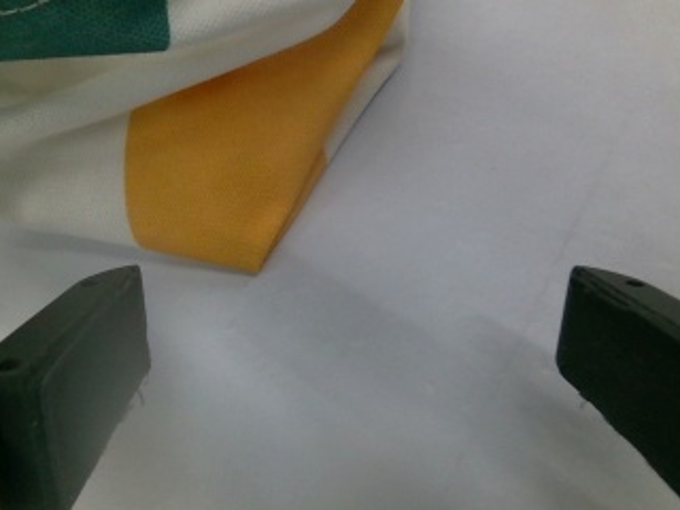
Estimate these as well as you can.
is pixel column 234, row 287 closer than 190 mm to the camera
Yes

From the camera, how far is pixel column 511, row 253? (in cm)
About 12.9 cm

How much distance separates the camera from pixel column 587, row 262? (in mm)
About 127 mm

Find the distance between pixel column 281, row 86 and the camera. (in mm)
About 119 mm

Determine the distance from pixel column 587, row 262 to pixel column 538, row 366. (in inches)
About 1.2 in

